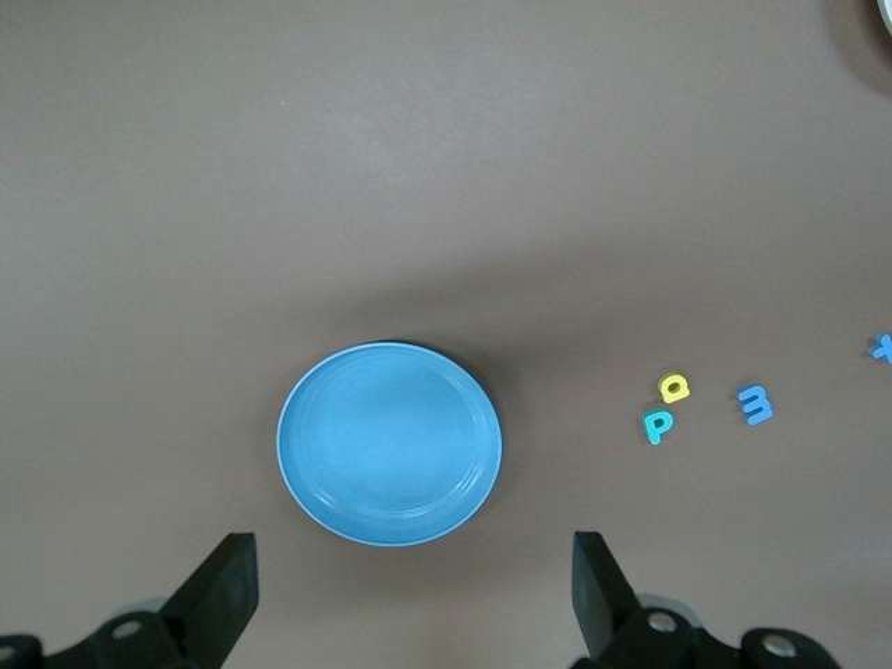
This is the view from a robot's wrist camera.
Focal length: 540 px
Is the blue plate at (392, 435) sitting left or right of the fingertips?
left
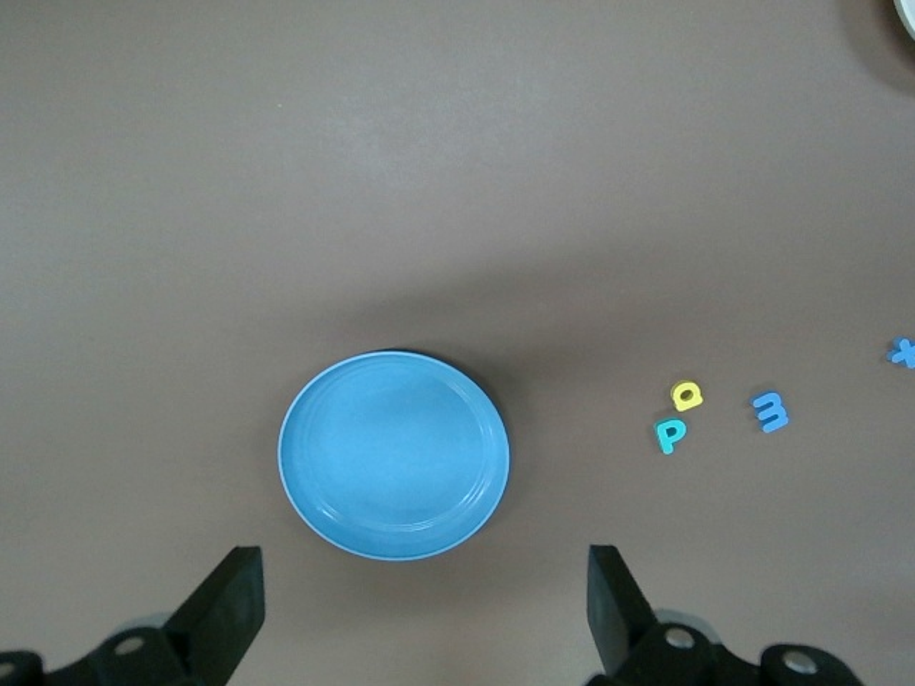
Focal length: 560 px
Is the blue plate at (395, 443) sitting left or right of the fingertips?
left
